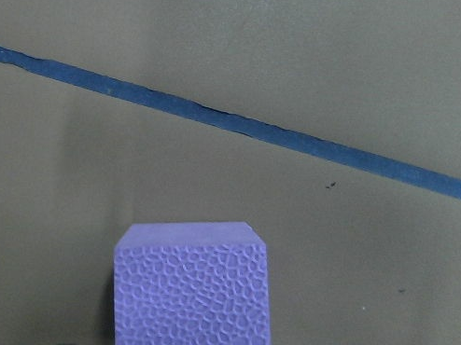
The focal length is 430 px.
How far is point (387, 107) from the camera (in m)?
0.233
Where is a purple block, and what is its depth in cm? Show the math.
Location: (192, 279)
Opposite edges: (115, 283), (267, 283)
Span in the image = 267 − 115 = 152 px
Physical span ≈ 5.9 cm
Distance = focal length × physical span ÷ span in the image = 430 × 5.9 ÷ 152 = 16.7 cm
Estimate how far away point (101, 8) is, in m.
0.242
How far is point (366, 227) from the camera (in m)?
0.228
